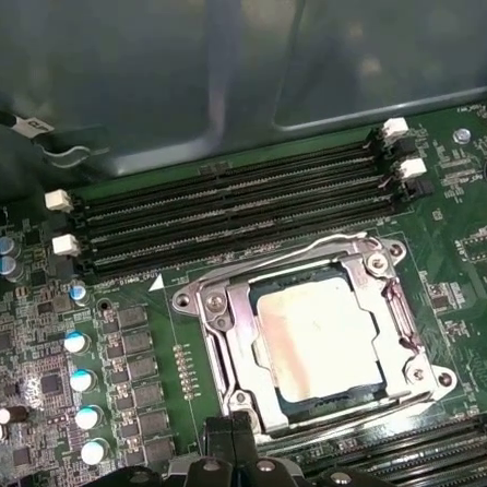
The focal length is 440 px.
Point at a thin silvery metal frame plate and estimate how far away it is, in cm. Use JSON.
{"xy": [216, 299], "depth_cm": 17.5}
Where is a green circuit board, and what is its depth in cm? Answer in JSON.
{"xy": [475, 272], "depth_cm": 18.5}
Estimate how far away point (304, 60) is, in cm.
15.7
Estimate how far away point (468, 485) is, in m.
0.16
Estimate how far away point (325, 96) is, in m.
0.18
